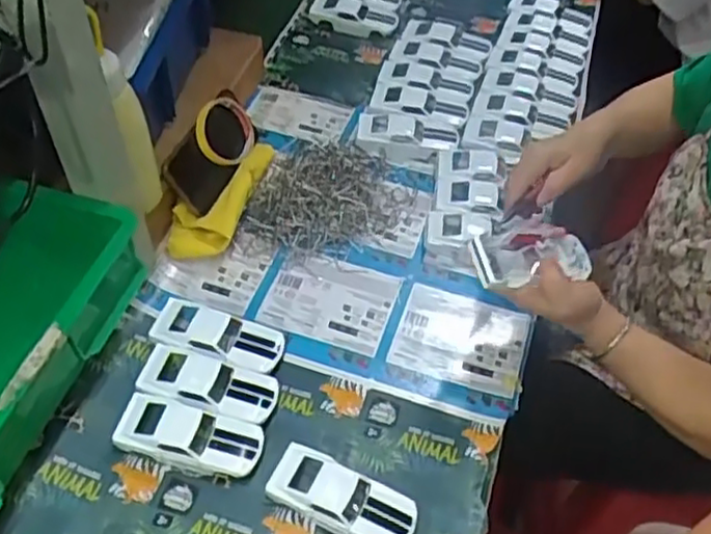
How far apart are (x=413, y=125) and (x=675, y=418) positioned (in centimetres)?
46.7

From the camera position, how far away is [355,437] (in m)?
0.707

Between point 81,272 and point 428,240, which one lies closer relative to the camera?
point 81,272

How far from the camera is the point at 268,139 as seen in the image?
924 mm

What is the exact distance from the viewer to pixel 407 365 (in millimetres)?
761

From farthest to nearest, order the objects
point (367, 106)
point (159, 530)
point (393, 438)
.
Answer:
point (367, 106) → point (393, 438) → point (159, 530)

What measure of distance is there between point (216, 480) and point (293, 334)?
0.553 feet

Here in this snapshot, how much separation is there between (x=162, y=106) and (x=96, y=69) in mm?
221

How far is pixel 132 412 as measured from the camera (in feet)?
2.222

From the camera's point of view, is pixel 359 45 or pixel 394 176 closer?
pixel 394 176

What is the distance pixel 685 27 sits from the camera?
1.160 metres

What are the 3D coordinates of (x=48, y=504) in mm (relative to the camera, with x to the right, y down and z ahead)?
(-263, 203, 641)

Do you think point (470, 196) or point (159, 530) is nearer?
point (159, 530)

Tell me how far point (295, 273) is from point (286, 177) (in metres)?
0.130

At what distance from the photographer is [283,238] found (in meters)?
0.835

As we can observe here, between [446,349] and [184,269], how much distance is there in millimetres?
292

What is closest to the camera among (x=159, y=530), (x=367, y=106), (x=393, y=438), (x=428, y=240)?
(x=159, y=530)

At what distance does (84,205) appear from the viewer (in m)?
0.656

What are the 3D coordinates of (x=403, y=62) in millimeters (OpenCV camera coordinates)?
(63, -270, 980)

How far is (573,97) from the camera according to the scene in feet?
3.429

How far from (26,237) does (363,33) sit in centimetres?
55.8

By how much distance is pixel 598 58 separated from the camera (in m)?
1.219

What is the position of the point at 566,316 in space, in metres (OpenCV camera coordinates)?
(0.198, 0.046, 0.690)
